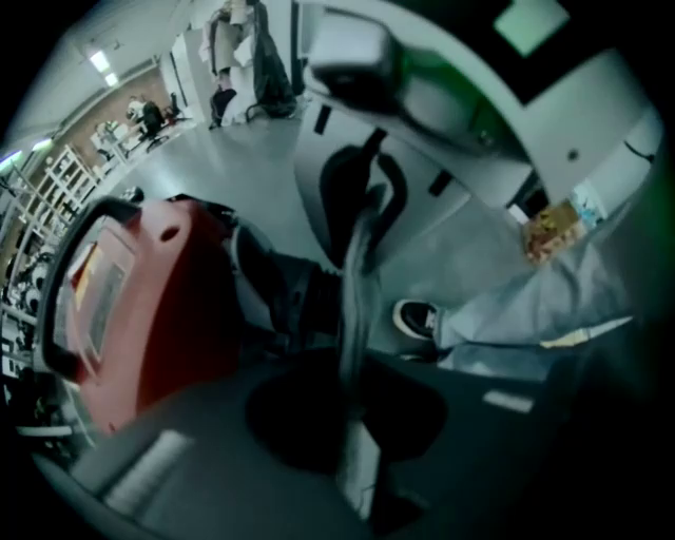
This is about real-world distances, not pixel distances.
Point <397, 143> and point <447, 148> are 1.1 inches apart.
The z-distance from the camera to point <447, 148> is 2.4 inches.
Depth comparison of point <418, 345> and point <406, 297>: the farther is point <406, 297>.
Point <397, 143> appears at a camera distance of 2.8 inches.
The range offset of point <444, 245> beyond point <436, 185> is 21.3 inches.
